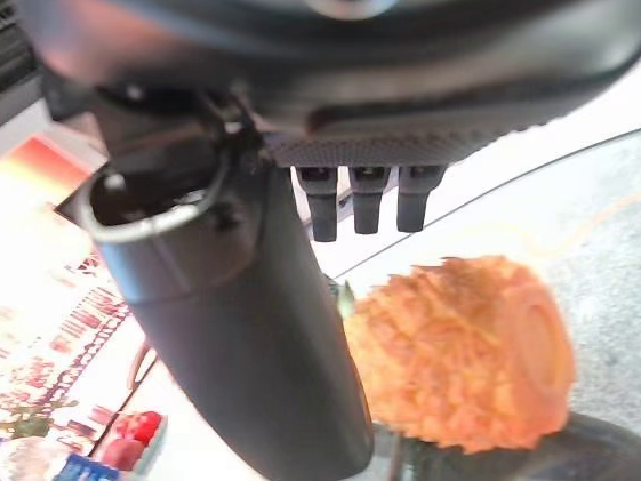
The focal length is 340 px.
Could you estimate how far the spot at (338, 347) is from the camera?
It's roughly 2.7 inches from the lens.

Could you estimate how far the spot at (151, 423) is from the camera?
It's roughly 23.6 inches from the lens.

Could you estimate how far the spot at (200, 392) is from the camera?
It's roughly 2.2 inches from the lens.

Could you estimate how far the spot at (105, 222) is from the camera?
It's roughly 1.9 inches from the lens.

